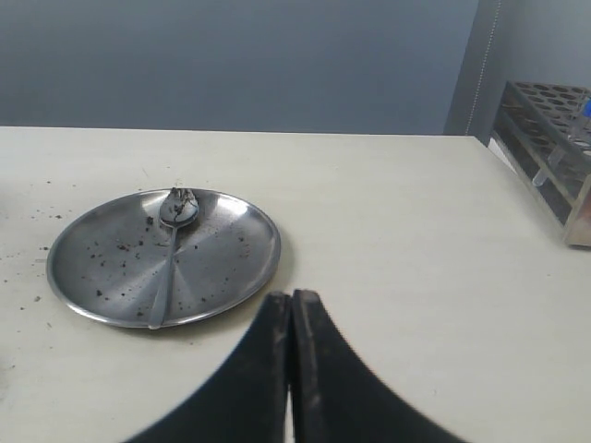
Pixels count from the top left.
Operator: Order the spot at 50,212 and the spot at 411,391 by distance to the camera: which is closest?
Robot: the spot at 411,391
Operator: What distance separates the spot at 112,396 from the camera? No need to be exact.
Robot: 0.31 m
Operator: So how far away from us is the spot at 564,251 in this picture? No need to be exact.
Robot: 0.48 m
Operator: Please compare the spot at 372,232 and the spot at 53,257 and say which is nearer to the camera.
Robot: the spot at 53,257
